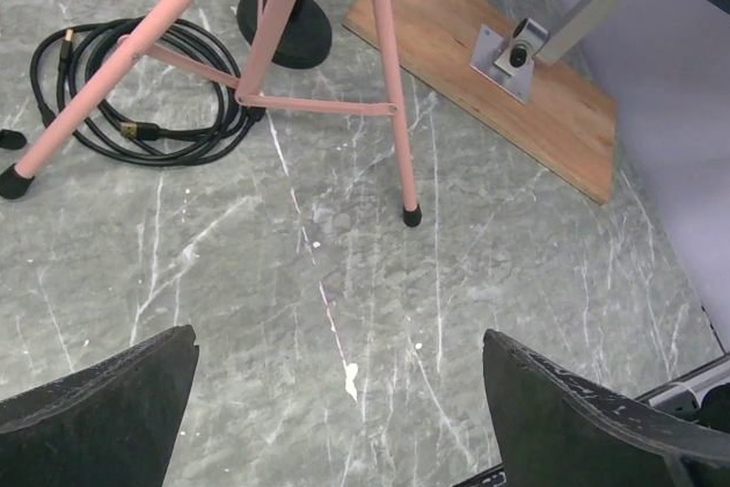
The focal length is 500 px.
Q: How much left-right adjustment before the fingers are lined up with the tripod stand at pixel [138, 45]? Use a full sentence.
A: Taken left-right from the claw, the tripod stand at pixel [138, 45] is located 0.138 m left.
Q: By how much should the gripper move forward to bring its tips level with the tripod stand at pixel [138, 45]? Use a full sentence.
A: The forward distance from the fingertips along the tool axis to the tripod stand at pixel [138, 45] is 0.239 m.
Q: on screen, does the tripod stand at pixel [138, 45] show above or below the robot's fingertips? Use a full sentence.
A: The tripod stand at pixel [138, 45] appears above the robot's fingertips in the picture.
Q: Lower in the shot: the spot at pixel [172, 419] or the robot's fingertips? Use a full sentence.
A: In the shot, the spot at pixel [172, 419] appears lower than the robot's fingertips.
